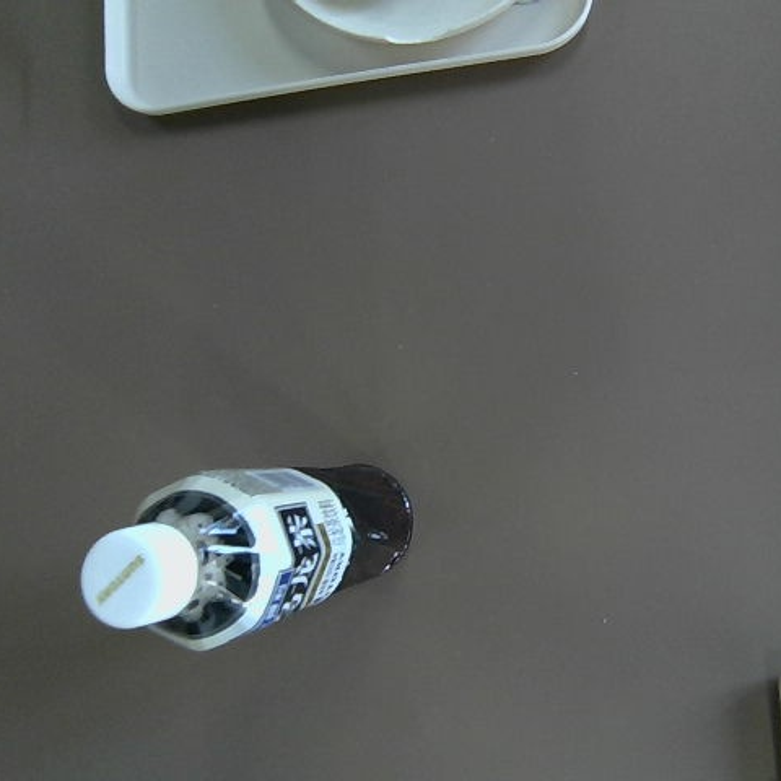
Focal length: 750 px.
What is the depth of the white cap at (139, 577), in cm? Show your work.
Physical size: about 2.9 cm
Opposite edges: (127, 527), (151, 622)
Apparent size = sqrt((151 - 127)^2 + (622 - 527)^2) = 98 px
Distance = focal length * physical size / apparent size = 750 * 2.9 / 98 = 22.2 cm
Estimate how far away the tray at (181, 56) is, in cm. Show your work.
Physical size: about 26.8 cm
Opposite edges: (106, 56), (526, 56)
Apparent size = 526 - 106 = 420 px
Distance = focal length * physical size / apparent size = 750 * 26.8 / 420 = 47.9 cm
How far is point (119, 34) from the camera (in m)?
0.48
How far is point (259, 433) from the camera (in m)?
0.45
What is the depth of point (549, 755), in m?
0.40
